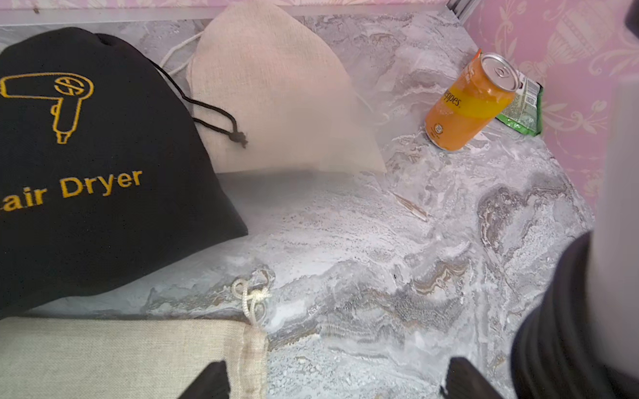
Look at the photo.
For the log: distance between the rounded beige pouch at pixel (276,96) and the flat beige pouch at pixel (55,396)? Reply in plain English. In the real scene, the rounded beige pouch at pixel (276,96) and the flat beige pouch at pixel (55,396) are separated by 268 mm, point to point.
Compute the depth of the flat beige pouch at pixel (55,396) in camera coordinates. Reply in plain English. The camera is separated from the flat beige pouch at pixel (55,396) by 236 mm.
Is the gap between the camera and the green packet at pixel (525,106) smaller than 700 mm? yes
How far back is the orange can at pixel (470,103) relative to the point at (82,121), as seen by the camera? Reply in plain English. Subtracting the depth of the point at (82,121) from that of the orange can at pixel (470,103) gives 121 mm.
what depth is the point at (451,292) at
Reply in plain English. The point at (451,292) is at a depth of 358 mm.
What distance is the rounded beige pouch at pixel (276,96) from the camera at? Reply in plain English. From the lens, the rounded beige pouch at pixel (276,96) is about 313 mm away.
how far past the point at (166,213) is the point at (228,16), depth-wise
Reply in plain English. From the camera, the point at (228,16) is more distant than the point at (166,213) by 106 mm.
